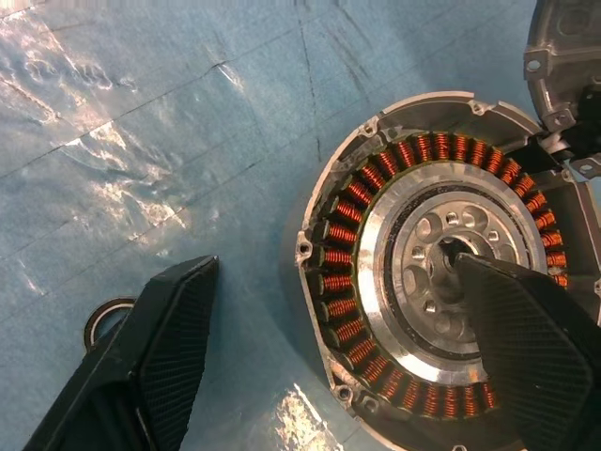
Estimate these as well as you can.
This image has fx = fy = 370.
the spot at pixel (32, 218) depth from viewpoint:
9.7 centimeters
range to the spot at pixel (99, 88):
10.6 centimeters
the spot at pixel (110, 120) depth estimate:
10.6 centimeters
the spot at pixel (294, 351) depth estimate:
11.3 centimeters
3D dist the spot at pixel (373, 84) to the spot at pixel (32, 218):
11.6 centimeters
the spot at pixel (228, 216) z-depth:
11.3 centimeters
